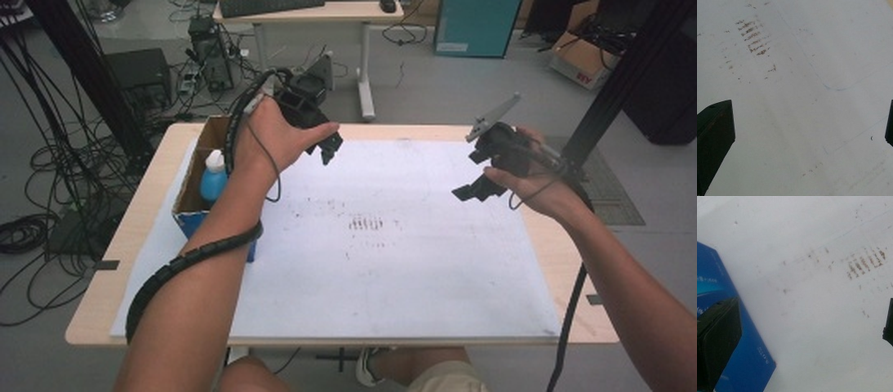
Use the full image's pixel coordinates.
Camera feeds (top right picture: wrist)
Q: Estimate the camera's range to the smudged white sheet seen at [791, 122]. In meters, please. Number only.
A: 0.270
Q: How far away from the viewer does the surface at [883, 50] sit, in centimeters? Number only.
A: 31.9
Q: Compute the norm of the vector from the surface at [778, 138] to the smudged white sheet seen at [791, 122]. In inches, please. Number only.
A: 1.2
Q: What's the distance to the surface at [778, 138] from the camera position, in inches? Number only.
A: 10.3
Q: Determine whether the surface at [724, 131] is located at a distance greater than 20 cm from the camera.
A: No.
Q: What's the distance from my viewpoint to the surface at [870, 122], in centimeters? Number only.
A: 28.5
